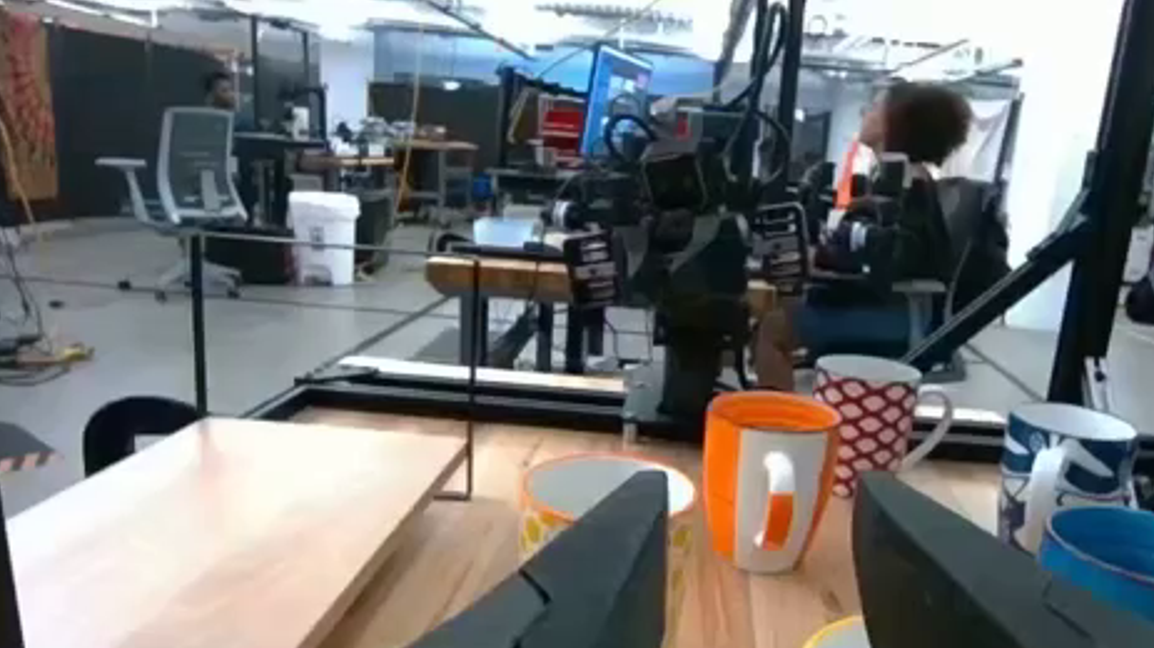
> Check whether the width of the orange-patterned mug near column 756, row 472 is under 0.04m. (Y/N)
N.
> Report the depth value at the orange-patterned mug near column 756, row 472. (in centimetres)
I'd estimate 49.6cm.
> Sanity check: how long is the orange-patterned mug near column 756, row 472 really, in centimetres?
Estimated 11.7cm.
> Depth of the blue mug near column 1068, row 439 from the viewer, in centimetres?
Estimated at 52.2cm.
